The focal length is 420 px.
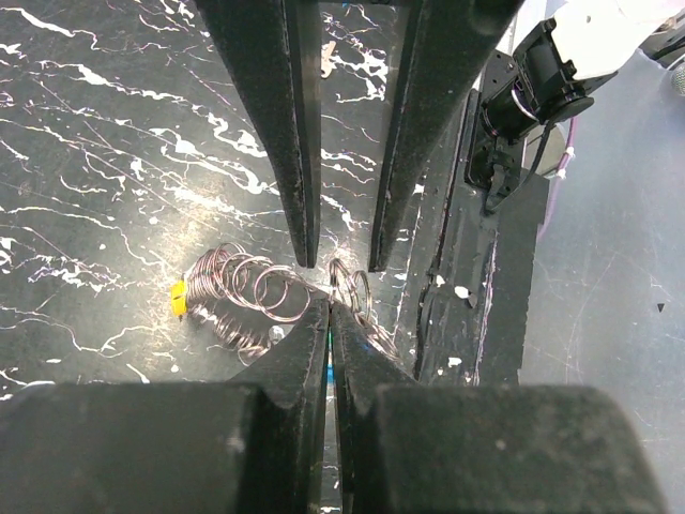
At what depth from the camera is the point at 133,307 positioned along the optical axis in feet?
1.210

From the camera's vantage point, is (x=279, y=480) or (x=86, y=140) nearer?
(x=279, y=480)

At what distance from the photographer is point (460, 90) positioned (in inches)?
3.24

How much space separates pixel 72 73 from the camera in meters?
0.397

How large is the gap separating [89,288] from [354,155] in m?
0.292

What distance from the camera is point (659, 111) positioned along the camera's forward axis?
62.2 cm

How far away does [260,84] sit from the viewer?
0.083 m

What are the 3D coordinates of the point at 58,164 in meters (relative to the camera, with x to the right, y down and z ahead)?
(-0.251, -0.087, 0.376)

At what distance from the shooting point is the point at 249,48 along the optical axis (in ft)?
0.254

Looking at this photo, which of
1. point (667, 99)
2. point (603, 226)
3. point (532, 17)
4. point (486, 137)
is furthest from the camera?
point (667, 99)

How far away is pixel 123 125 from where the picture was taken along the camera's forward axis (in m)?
0.399

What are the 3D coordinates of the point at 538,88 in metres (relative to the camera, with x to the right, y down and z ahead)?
(0.202, -0.170, 0.411)

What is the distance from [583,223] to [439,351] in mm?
270

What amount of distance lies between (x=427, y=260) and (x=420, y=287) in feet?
0.105

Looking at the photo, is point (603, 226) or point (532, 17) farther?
point (532, 17)

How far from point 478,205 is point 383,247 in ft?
1.357

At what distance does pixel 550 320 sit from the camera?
0.489 meters

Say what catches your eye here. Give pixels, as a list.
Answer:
- keyring (353, 286)
